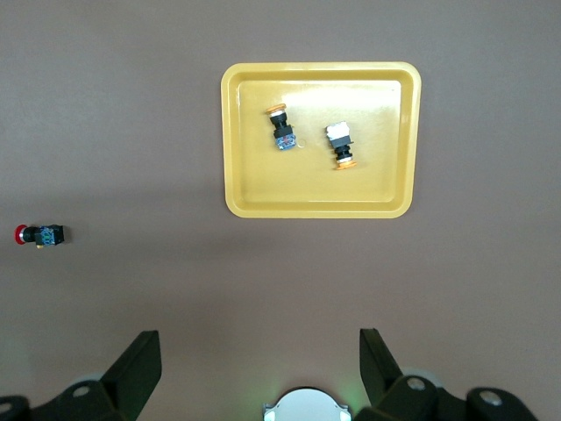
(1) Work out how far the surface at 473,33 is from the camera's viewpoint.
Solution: The camera is 55.7 cm from the surface at 473,33.
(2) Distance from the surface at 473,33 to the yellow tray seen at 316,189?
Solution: Around 36.7 cm.
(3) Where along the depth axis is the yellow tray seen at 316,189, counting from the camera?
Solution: Maybe 63.1 cm.
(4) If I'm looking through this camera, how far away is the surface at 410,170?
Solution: About 58.9 cm.
